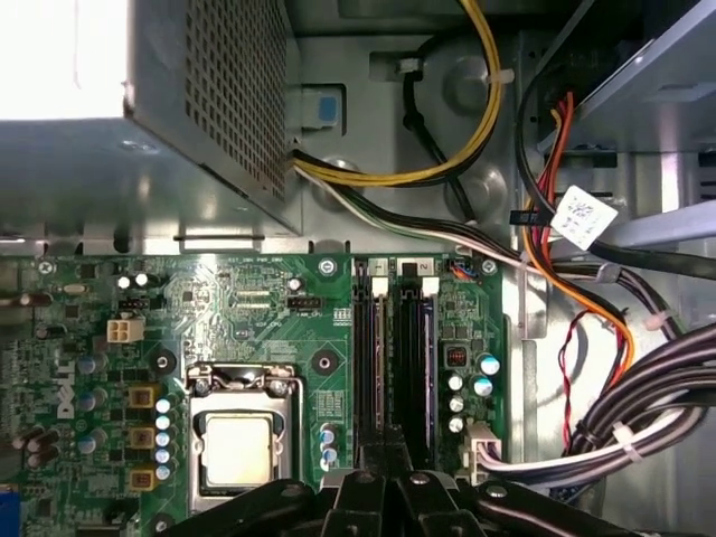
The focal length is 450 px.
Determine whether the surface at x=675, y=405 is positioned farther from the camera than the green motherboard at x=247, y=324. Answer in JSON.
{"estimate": false}

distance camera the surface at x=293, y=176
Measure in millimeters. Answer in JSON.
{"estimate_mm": 193}

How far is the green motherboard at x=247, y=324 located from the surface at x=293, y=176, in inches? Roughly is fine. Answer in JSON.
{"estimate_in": 3}

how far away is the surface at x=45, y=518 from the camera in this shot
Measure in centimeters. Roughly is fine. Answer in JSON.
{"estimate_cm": 20}

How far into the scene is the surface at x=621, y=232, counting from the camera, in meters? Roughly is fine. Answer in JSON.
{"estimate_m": 0.12}

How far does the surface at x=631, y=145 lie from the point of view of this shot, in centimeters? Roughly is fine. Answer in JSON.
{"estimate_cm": 19}

